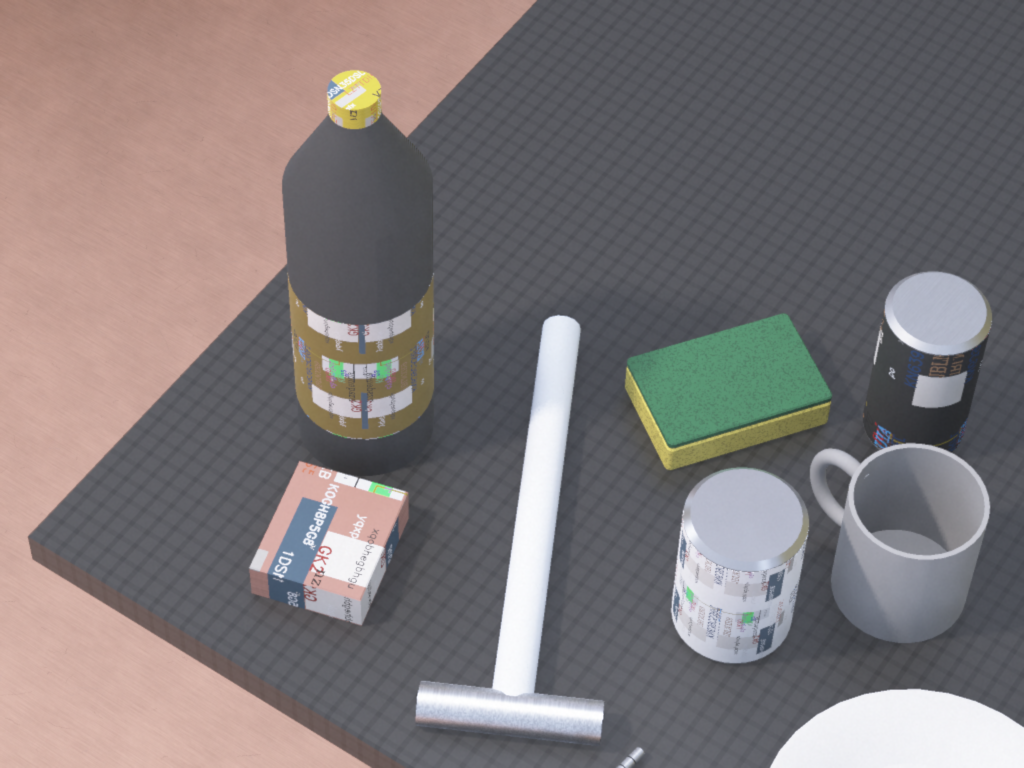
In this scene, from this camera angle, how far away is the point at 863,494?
170.0cm

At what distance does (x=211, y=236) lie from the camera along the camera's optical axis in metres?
2.829

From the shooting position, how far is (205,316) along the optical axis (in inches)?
108.89

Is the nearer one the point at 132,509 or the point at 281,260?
the point at 132,509

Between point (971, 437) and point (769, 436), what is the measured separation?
0.133 m

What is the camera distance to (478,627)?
1.704 metres

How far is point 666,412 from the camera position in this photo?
1769mm

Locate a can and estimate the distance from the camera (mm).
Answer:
(927, 361), 1697 mm

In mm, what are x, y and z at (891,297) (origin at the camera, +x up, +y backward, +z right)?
(53, -1713, 234)

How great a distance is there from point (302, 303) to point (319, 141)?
12.3 centimetres

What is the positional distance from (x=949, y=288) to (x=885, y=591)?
196 millimetres

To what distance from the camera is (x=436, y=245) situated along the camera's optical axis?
6.197ft

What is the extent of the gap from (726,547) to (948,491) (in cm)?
17.1

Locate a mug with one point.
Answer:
(909, 519)

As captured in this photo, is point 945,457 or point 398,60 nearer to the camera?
point 945,457

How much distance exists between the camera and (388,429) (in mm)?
1736

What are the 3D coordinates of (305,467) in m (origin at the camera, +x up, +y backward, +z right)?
(-0.052, -1.738, -0.129)

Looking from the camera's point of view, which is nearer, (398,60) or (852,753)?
(852,753)

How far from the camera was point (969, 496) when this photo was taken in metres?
1.683
